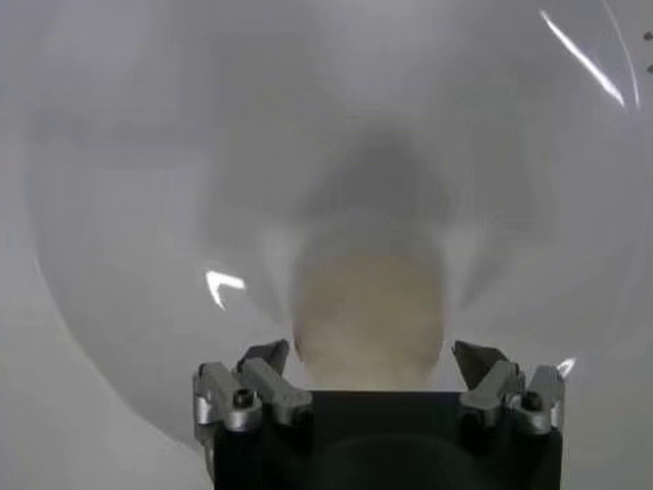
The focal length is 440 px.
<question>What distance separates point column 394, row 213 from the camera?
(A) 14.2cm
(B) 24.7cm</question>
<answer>B</answer>
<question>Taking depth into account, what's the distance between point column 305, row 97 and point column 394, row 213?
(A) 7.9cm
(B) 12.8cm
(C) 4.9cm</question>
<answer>A</answer>
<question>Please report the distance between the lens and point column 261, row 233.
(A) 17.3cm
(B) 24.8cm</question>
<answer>B</answer>
